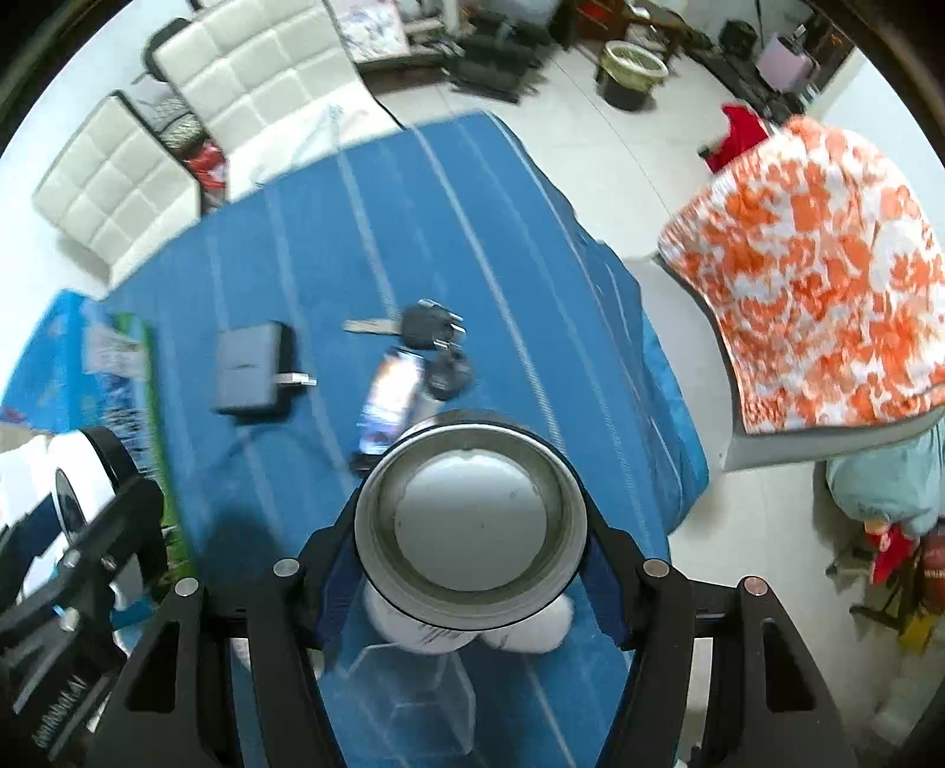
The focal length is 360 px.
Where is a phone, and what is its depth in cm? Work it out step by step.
Position in the image: (398, 380)
Edge pixels: (372, 455), (407, 350)
Size in the image = √((407 − 372)² + (455 − 350)²) = 111 px
True size ≈ 6.7 cm
Distance = focal length × true size / size in the image = 360 × 6.7 / 111 = 21.7 cm
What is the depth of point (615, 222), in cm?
99.2
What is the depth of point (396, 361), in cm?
21.9
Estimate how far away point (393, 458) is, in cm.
9.3
